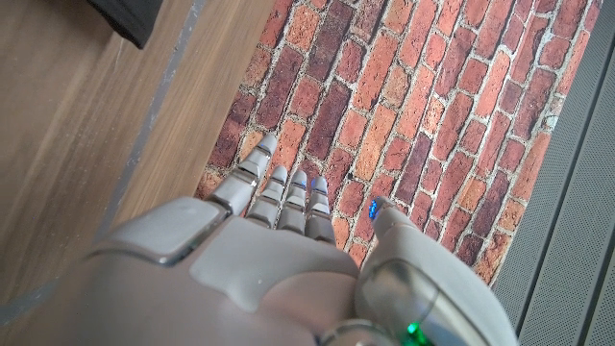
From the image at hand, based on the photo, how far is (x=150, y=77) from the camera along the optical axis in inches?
7.84

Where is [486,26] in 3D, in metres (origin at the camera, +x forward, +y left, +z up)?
(0.591, -0.485, 0.394)

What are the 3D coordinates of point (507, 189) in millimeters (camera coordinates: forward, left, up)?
(624, -575, -25)

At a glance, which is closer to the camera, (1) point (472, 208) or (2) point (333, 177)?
(2) point (333, 177)

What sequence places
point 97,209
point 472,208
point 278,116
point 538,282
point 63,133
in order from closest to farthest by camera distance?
point 63,133, point 97,209, point 278,116, point 472,208, point 538,282

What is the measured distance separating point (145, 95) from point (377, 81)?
0.50m

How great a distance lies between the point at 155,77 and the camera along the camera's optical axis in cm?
20.5

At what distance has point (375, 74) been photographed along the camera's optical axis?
1.783 ft

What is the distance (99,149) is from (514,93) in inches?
35.49

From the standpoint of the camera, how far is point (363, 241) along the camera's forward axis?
584mm

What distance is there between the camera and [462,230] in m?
0.64

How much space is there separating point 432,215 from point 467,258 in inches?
6.83

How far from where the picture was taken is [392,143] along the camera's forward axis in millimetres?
567

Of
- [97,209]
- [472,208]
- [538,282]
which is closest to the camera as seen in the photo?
[97,209]

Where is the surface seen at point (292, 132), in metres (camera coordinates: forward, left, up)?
(0.523, 0.045, 0.109)

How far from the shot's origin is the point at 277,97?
508 mm

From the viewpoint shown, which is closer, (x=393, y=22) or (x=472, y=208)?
(x=393, y=22)

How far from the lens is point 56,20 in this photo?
115mm

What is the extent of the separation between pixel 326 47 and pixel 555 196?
134.5 cm

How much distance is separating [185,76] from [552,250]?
1577mm

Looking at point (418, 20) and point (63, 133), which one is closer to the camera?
point (63, 133)

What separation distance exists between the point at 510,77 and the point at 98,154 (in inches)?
35.44

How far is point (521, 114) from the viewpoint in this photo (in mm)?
618
